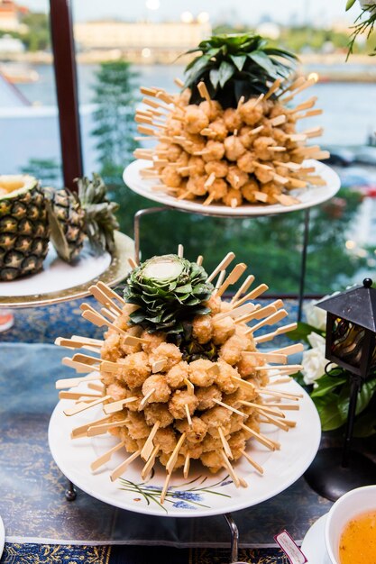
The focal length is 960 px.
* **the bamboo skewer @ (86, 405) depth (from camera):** 43.2 in
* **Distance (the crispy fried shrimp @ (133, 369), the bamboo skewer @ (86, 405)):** 3.7 in
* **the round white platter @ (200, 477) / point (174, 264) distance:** 9.4 in
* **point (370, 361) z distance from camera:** 42.8 in
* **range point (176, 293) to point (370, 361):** 9.3 in
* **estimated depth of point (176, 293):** 41.3 in
